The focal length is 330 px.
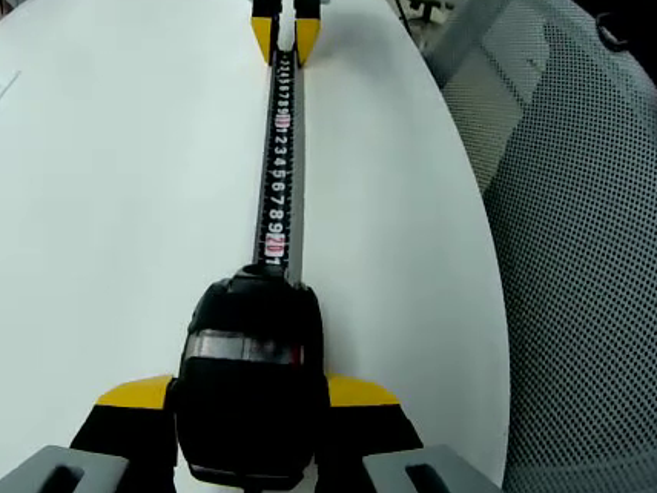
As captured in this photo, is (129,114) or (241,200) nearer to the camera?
(241,200)

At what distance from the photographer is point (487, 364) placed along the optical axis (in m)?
0.179

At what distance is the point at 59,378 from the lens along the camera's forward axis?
0.452ft

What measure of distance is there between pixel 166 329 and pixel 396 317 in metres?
0.134

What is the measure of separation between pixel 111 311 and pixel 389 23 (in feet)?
1.435

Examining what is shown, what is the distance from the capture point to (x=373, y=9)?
368 mm

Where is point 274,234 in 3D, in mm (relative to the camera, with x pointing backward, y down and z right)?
(-197, -8, -33)

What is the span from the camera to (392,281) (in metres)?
0.195

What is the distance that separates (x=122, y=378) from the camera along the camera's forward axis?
14.8 centimetres

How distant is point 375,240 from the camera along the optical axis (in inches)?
8.11

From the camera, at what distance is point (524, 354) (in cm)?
19.8

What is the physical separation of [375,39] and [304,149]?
0.678ft

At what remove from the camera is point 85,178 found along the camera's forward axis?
203 millimetres

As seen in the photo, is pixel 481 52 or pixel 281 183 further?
pixel 481 52

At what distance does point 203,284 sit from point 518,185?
243 mm

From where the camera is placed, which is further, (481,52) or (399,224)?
(481,52)

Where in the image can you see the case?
[252, 377]

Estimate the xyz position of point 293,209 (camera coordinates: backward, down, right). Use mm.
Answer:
(-206, -24, -22)
